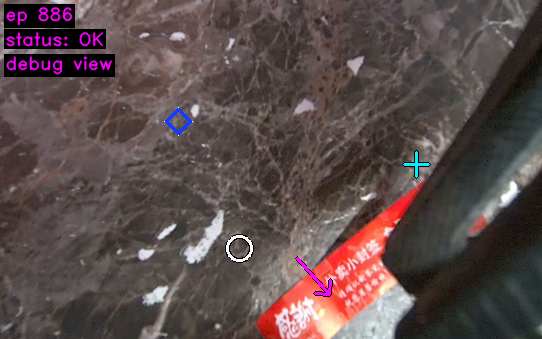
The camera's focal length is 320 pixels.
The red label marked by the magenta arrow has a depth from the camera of 11 centimetres.
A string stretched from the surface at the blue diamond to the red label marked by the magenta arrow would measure 8 centimetres.
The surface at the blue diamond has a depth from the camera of 12 centimetres.
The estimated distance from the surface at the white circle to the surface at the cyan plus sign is 7 centimetres.
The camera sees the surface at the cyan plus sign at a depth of 12 centimetres.
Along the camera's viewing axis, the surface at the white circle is 11 centimetres out.
